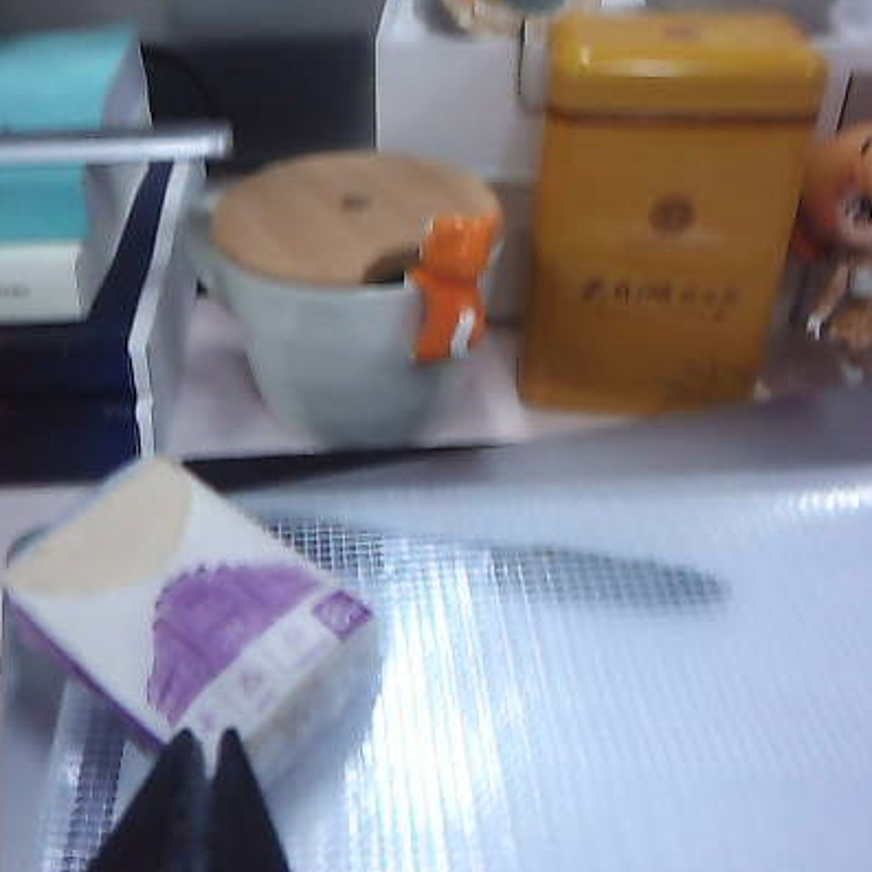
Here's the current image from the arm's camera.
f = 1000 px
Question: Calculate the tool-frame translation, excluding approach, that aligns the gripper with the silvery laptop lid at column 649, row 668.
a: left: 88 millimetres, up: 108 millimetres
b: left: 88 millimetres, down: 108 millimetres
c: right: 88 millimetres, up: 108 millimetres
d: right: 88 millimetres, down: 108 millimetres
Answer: d

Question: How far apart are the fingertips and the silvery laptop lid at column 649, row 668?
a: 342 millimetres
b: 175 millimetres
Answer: b

